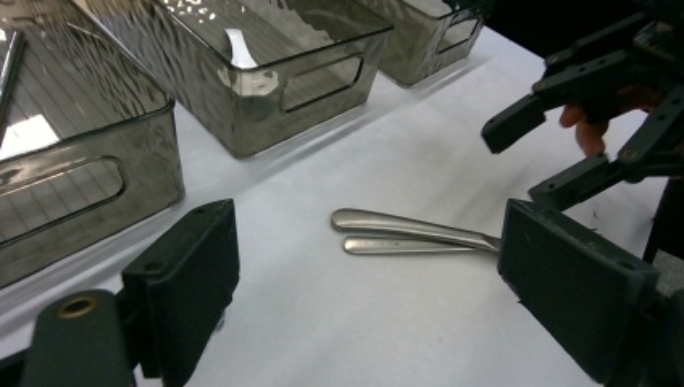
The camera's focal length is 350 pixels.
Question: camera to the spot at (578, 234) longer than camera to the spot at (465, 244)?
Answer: No.

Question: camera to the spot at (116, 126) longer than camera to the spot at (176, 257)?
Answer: Yes.

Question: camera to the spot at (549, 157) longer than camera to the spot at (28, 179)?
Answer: Yes.

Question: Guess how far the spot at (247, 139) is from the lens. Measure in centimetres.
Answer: It's about 25 centimetres away.

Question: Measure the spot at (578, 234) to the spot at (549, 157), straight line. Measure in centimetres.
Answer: Best guess: 33 centimetres.

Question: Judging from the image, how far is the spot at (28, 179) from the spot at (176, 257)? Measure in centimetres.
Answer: It comes to 13 centimetres.

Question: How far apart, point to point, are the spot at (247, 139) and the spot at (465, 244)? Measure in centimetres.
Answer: My estimate is 17 centimetres.

